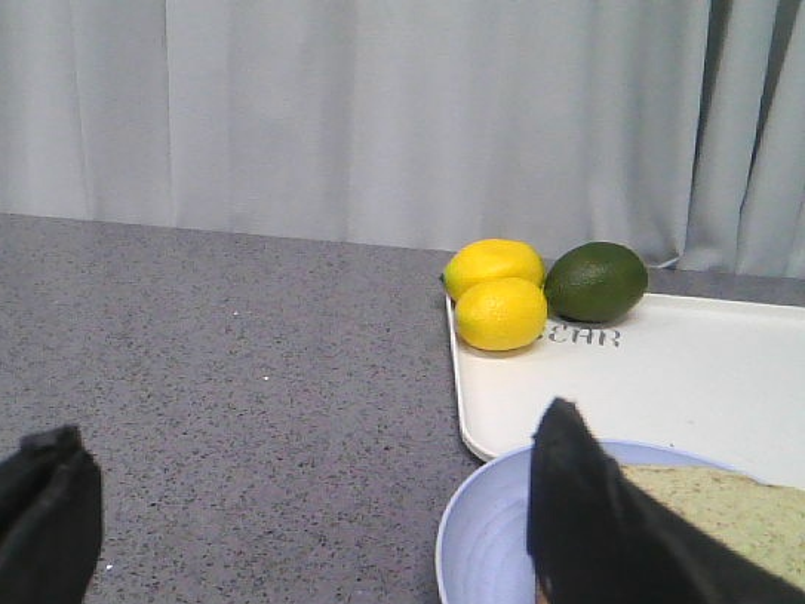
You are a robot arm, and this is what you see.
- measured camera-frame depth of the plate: 378 millimeters
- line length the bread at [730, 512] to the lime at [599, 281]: 276 millimeters
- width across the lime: 80 millimeters
